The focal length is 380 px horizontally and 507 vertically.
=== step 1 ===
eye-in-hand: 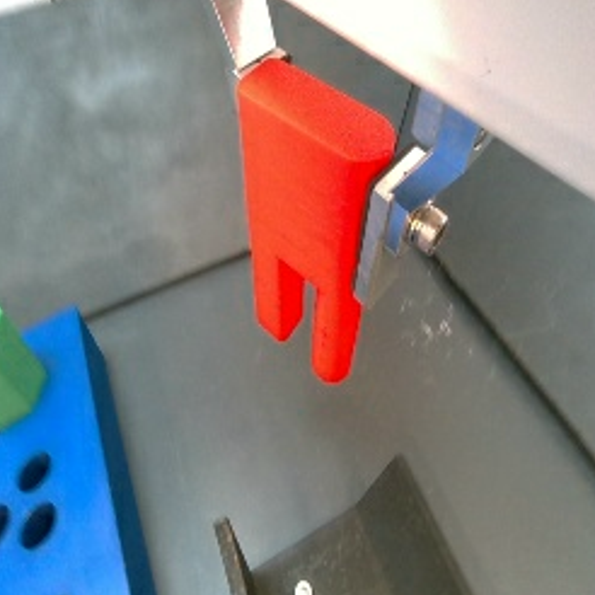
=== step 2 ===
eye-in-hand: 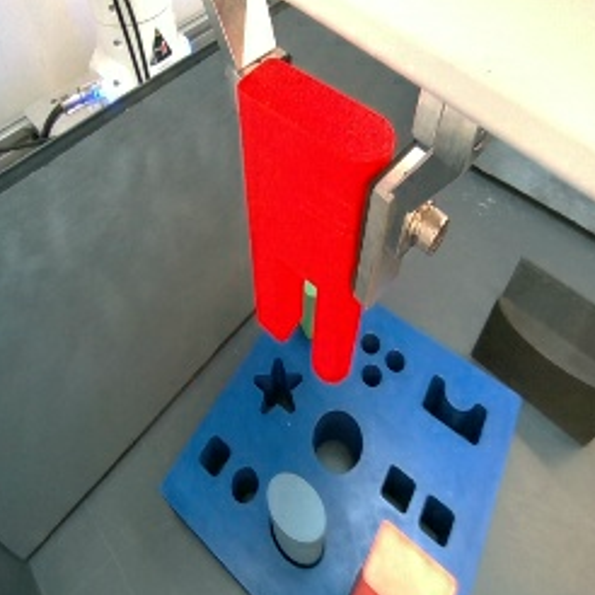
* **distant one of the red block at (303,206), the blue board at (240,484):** blue board
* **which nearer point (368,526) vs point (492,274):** point (368,526)
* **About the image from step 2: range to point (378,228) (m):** 0.113
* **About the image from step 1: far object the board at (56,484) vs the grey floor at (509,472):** grey floor
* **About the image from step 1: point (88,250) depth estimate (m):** 0.333
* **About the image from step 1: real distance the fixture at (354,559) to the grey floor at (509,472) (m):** 0.113
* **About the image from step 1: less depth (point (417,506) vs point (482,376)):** point (417,506)
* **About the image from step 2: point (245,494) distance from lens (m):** 0.342
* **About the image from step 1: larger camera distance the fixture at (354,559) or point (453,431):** point (453,431)
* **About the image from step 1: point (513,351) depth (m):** 0.283
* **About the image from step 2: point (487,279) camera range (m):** 0.470
